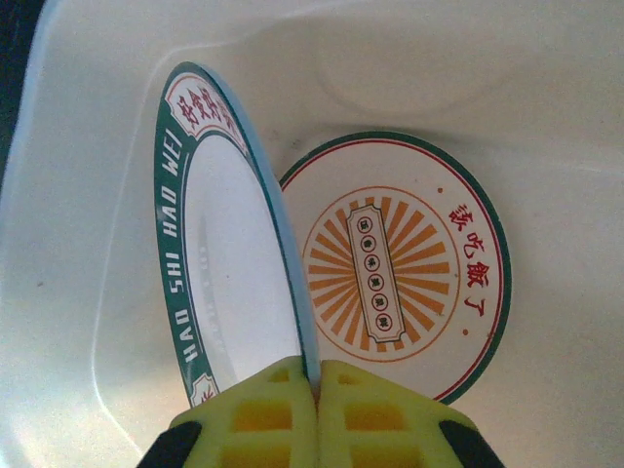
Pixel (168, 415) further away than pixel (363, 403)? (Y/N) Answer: Y.
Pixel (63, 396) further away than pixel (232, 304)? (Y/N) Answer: Y.
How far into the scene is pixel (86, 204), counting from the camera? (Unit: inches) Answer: Around 7.9 in.
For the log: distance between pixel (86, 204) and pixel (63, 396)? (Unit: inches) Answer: Around 4.1 in.
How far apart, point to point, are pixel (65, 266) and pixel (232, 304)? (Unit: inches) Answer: Around 4.0 in.
